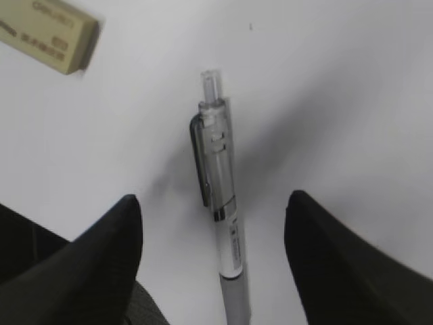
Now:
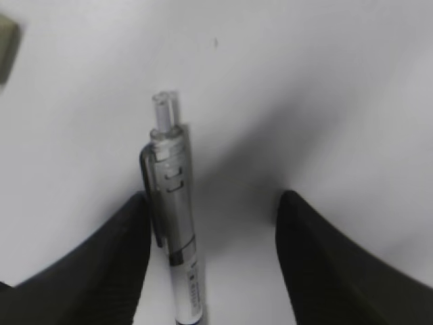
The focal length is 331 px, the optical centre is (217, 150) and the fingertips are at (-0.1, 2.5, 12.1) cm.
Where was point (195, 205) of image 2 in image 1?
[235, 169]
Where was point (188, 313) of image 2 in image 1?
[230, 266]
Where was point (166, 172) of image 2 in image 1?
[212, 136]
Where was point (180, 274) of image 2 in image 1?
[224, 229]
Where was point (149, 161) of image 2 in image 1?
[198, 128]
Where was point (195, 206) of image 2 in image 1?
[235, 170]
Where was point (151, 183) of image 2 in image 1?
[198, 148]
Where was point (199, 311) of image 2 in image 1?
[240, 265]
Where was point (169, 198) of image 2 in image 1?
[214, 159]
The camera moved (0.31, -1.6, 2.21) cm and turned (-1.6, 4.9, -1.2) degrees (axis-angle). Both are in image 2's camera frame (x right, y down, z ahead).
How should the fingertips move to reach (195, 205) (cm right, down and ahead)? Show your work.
Match in image 1: (235, 169)
Lens distortion: small
With the camera's turn undone = (235, 169) rotated by (1.6, -4.9, 1.2) degrees = (206, 160)
Disparity in y = 160 - 205 = -45 px
Pixels from centre = 160 - 150 = 10 px
Depth = (focal length * move down - pixels from centre * move ahead) / disparity = (331 * (-1.6) - 10 * 2.21) / (-45) = (-529.6 - 22.1) / (-45) = -551.7 / (-45) = 12.3 cm
Right of the camera = (x - centre x) * depth / focal length = (195 - 217) * 12.3 / 331 = -0.8 cm
Down from the camera = (y - centre y) * depth / focal length = (205 - 150) * 12.3 / 331 = 2.0 cm
From the fingertips = (right, down, depth) - fingertips = (-0.8, 2.0, 12.3) - (-0.1, 2.5, 12.1) = (-0.7, -0.5, 0.2) cm
Between the fingers? yes
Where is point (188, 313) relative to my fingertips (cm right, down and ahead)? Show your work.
Match in image 1: (230, 266)
Lens distortion: small
With the camera's turn undone = (230, 266) rotated by (1.6, -4.9, 1.2) degrees = (199, 256)
Disparity in y = 256 - 313 = -57 px
Pixels from centre = 256 - 150 = 106 px
Depth = (focal length * move down - pixels from centre * move ahead) / disparity = (331 * (-1.6) - 106 * 2.21) / (-57) = (-529.6 - 234.26) / (-57) = -763.86 / (-57) = 13.4 cm
Right of the camera = (x - centre x) * depth / focal length = (188 - 217) * 13.4 / 331 = -1.2 cm
Down from the camera = (y - centre y) * depth / focal length = (313 - 150) * 13.4 / 331 = 6.6 cm
From the fingertips = (right, down, depth) - fingertips = (-1.2, 6.6, 13.4) - (-0.1, 2.5, 12.1) = (-1.1, 4.1, 1.3) cm
Between the fingers? no
